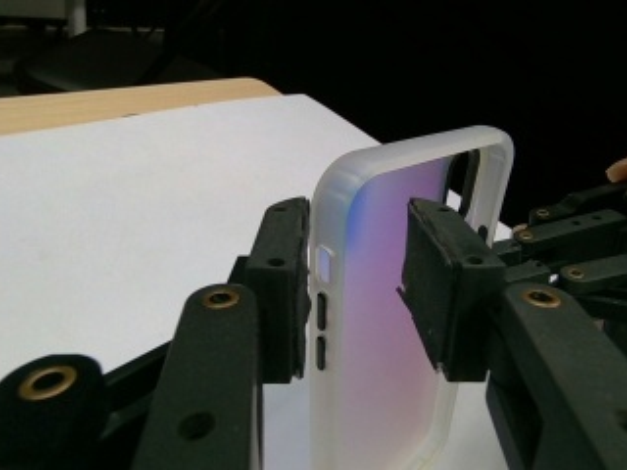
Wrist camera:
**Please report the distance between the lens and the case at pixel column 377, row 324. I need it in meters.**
0.135 meters

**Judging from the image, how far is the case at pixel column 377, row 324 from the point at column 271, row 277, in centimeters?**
6.6 centimeters

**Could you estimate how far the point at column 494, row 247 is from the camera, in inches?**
6.5 inches

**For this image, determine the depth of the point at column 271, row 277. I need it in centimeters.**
7.9 centimeters

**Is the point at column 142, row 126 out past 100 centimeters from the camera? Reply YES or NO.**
NO

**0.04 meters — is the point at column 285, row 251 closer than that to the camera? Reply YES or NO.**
NO

